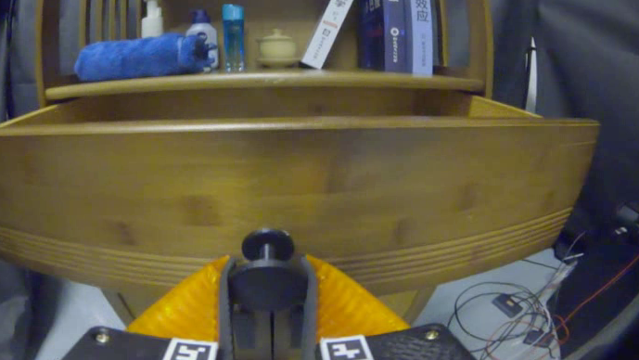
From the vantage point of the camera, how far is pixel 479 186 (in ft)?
0.531

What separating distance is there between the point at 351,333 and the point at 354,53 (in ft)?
2.068

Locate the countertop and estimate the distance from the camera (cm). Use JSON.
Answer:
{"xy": [262, 83], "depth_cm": 28.2}

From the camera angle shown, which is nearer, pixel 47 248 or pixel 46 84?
pixel 47 248

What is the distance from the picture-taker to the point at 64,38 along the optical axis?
459 mm

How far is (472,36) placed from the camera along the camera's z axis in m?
0.313

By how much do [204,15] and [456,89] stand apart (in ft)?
1.523

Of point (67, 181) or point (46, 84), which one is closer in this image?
point (67, 181)

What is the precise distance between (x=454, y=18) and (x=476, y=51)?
1.650 ft

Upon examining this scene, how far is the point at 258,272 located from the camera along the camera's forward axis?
0.377 feet

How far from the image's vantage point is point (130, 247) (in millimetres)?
142

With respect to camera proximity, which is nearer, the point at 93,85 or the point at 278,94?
the point at 93,85

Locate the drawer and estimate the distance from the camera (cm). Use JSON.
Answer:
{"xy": [262, 188], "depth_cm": 13.8}

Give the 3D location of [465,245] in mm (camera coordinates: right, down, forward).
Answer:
(96, 51, 180)

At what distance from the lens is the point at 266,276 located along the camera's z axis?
11.5 centimetres

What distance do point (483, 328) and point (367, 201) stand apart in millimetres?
604

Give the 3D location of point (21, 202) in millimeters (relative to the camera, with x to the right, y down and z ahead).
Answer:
(-183, 25, 121)

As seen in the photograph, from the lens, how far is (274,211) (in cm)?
14.3

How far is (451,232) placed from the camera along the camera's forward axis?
17.2 cm
